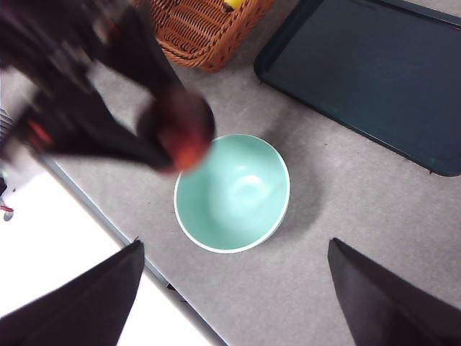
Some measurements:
### Across and up/down, how far is the wicker basket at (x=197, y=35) from where the TCP is pointing in inches?
Left by 2.2 inches, up by 3.4 inches

### How far from the camera would you say the teal bowl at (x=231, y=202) is in inches?
~14.4 inches

### Along the line the hand is pointing, how far ahead of the fingertips does the wicker basket lie in inches?
~15.7 inches

### what correction lines the end effector up with the dark tray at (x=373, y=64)? horizontal and vertical
[inches]
Right by 6.1 inches, up by 2.0 inches

### The dark tray — depth in inches?
~14.5 inches

### sideways offset the teal bowl vs gripper
[inches]
Left by 0.2 inches

